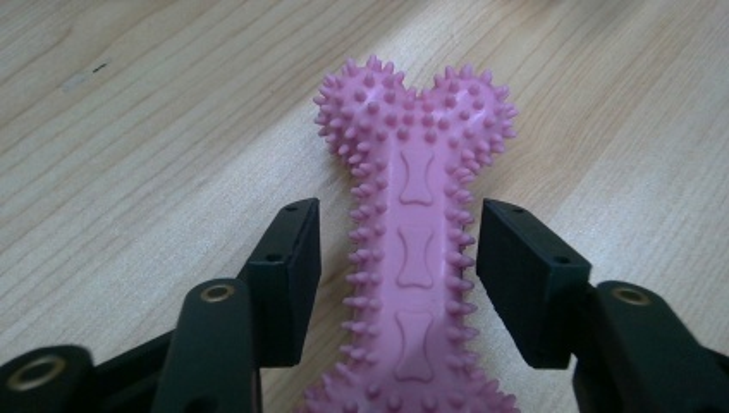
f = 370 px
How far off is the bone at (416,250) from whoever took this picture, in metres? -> The bone at (416,250) sits about 0.08 metres away.
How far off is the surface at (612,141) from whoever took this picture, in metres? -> The surface at (612,141) sits about 0.13 metres away.
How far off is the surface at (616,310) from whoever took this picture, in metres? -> The surface at (616,310) sits about 0.06 metres away.
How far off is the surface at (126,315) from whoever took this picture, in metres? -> The surface at (126,315) sits about 0.11 metres away.
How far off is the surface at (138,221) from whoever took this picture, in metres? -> The surface at (138,221) sits about 0.12 metres away.
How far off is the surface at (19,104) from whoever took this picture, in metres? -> The surface at (19,104) sits about 0.13 metres away.
